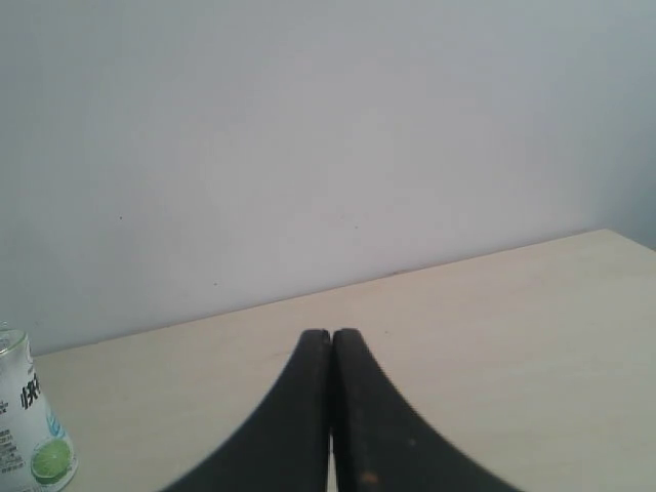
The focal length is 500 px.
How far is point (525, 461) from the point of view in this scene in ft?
1.17

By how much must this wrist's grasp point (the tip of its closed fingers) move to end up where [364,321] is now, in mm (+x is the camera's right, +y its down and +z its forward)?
(42, 77, 459)

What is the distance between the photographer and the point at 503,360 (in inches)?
18.29

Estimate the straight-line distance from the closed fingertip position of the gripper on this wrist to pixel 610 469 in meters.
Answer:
0.31

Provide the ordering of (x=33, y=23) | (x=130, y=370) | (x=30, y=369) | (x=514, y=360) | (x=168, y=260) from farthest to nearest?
(x=168, y=260) > (x=130, y=370) > (x=33, y=23) > (x=514, y=360) > (x=30, y=369)

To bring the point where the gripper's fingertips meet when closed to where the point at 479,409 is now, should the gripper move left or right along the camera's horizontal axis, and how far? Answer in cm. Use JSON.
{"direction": "right", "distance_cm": 12.2}

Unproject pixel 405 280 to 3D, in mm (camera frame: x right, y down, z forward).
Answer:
(102, 72, 652)

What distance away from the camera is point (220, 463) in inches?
2.62

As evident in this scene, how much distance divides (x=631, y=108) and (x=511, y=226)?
20.1 cm

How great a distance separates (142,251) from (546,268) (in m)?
0.49

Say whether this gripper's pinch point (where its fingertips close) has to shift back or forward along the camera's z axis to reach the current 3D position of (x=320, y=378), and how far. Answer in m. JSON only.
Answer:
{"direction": "back", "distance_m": 0.028}

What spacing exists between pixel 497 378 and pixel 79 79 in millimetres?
519

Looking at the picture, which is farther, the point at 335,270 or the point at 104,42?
the point at 335,270

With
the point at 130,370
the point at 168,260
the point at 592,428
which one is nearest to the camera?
the point at 592,428

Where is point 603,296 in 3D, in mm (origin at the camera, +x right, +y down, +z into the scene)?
(286, 74, 527)

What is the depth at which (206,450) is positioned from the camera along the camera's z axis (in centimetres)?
43.6

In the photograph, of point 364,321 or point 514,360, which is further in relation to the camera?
point 364,321

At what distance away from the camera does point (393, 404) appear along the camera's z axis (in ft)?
0.27

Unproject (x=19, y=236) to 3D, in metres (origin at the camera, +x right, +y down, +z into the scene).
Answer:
(-0.363, 0.013, 0.605)

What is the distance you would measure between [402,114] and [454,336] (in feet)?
0.86

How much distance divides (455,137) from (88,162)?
0.43 metres

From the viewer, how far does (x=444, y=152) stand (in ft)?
2.05

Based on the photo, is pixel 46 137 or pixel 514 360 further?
pixel 46 137

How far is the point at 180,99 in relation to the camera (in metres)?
0.57

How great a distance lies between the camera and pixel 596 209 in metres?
0.67

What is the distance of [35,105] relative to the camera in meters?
0.56

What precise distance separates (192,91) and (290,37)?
0.12 m
